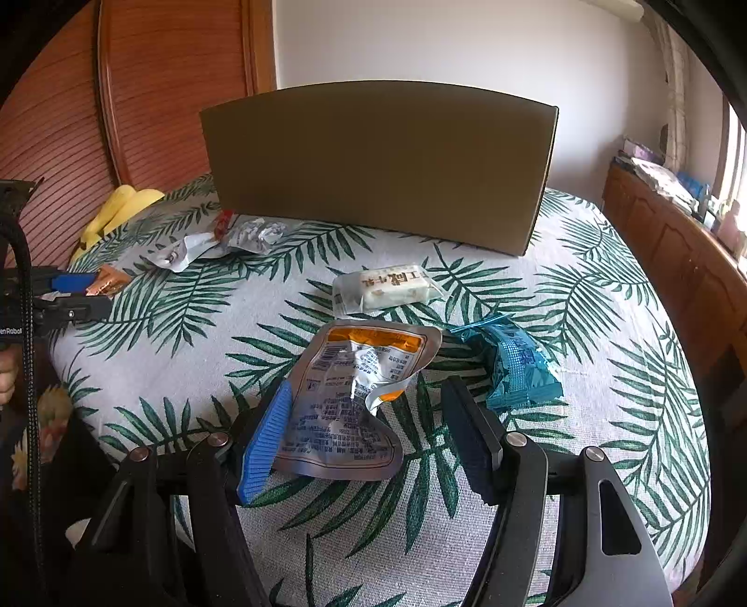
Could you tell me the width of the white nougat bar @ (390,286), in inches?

1.0 inches

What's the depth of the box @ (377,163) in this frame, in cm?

19.3 centimetres

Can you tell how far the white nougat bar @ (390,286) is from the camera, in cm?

15.9 centimetres

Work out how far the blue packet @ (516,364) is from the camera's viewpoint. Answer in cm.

11.1 centimetres

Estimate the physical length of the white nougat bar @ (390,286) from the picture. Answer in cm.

6.0 centimetres

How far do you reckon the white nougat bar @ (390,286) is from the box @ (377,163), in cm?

10.2 centimetres

